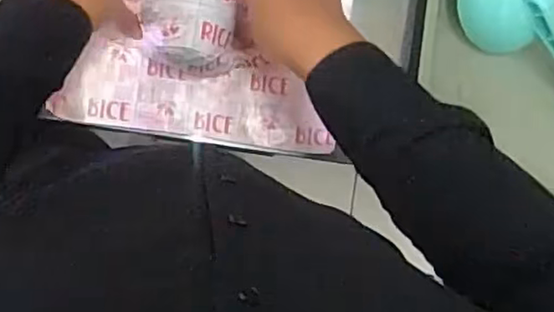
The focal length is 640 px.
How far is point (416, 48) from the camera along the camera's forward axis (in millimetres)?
599

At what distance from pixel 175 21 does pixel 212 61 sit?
0.046m

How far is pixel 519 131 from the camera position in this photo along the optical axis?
0.629 meters

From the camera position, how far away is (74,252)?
43.1cm

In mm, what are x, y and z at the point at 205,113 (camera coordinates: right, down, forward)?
(-65, -38, 567)

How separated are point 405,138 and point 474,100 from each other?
0.219 meters

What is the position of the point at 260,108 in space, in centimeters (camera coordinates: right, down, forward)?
(-1.5, -4.3, 57.3)

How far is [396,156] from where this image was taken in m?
0.435

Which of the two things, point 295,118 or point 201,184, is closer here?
point 201,184

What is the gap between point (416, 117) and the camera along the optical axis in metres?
0.422

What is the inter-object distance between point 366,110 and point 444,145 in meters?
0.058

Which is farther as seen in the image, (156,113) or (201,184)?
(156,113)

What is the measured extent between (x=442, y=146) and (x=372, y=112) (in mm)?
52

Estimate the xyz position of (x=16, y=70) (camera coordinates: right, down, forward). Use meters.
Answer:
(-0.174, -0.057, 0.416)

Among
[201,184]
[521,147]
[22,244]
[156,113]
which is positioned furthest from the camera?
[521,147]

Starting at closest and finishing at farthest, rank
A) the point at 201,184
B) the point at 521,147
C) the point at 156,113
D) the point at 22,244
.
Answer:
the point at 22,244 < the point at 201,184 < the point at 156,113 < the point at 521,147

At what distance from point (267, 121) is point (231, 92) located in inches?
1.62

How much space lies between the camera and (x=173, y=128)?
1.842 ft

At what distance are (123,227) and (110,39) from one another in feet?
0.599

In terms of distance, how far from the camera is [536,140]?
0.629 m

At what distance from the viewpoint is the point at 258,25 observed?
0.505 meters

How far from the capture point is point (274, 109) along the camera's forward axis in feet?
1.887

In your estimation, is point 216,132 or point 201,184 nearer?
point 201,184
